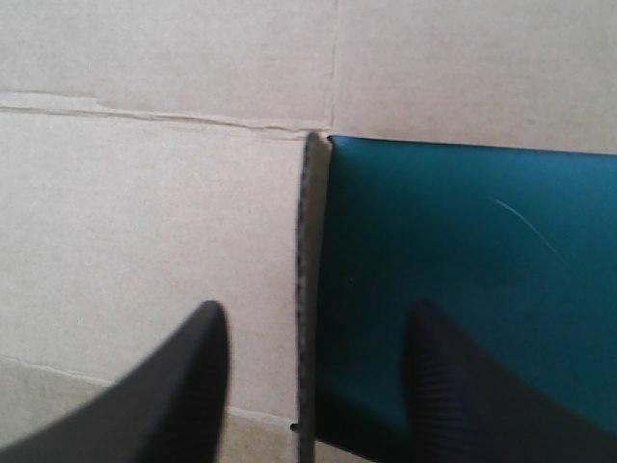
By my estimate, the point at <492, 114> is 0.14m from the camera.
The point at <570, 28> is at a depth of 0.13m.
As for the point at <440, 104> and the point at <159, 335>, the farther away is the point at <159, 335>.
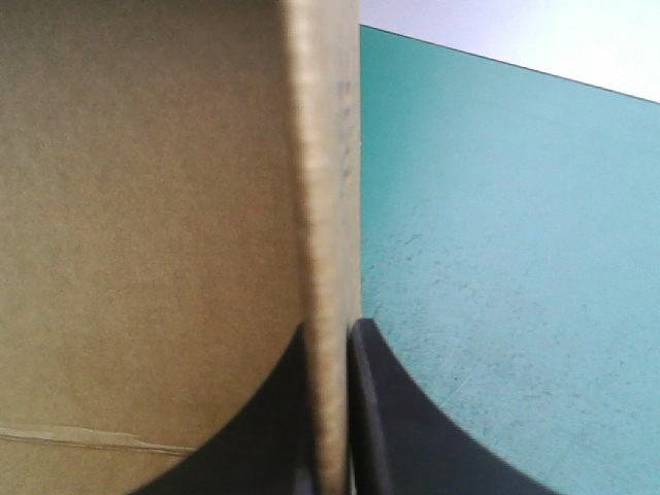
By my estimate, the point at <365, 241> is 0.46m from the camera.
The point at <65, 423> is at a depth of 0.19m.
As for the point at <165, 18> and the point at <607, 137>, the farther away is the point at <607, 137>.
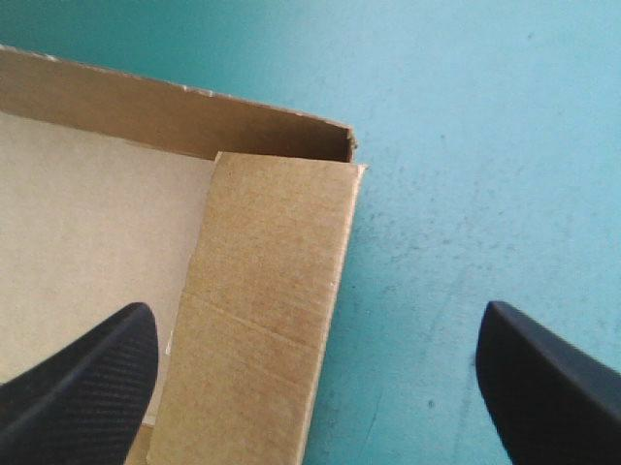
By my estimate, the point at <601, 323> is 0.30m from the camera.
The point at <470, 173> is at a depth of 0.32m.
As for the point at <87, 386> and the point at <545, 222>, the farther away is the point at <545, 222>.
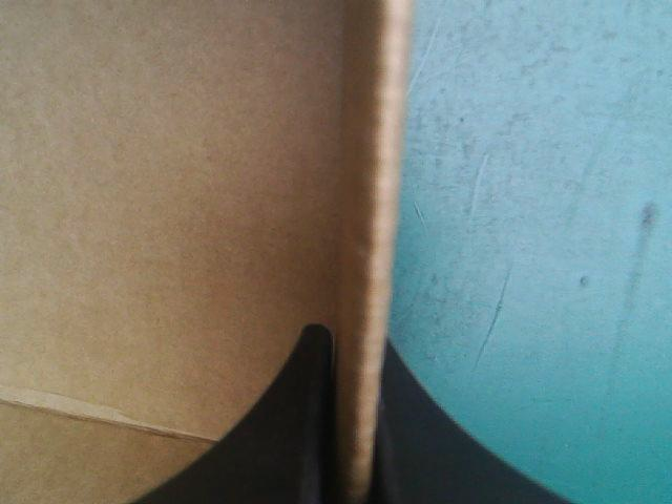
By my estimate, the point at <378, 386> is 0.09m from the camera.
The point at <432, 47> is at a depth of 0.22m.
As for the point at <540, 407> and the point at <323, 426>, the farther away is the point at <540, 407>.
